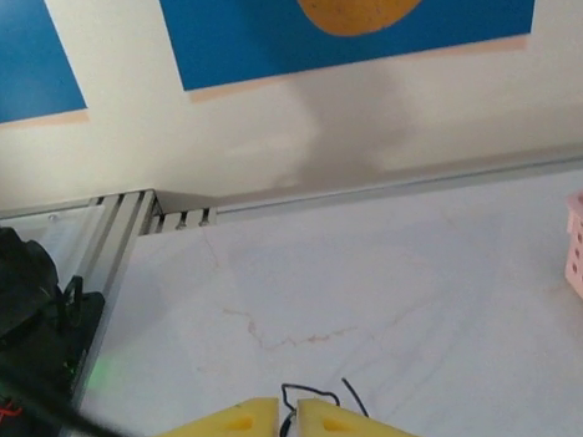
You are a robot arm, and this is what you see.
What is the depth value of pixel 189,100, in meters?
0.607 meters
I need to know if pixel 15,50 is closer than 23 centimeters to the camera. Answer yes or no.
no
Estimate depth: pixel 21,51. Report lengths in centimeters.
56.5 centimeters
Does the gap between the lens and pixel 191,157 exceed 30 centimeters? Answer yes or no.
yes
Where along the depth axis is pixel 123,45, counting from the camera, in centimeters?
56.8 centimeters
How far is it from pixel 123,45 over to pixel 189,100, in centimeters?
9.5 centimeters
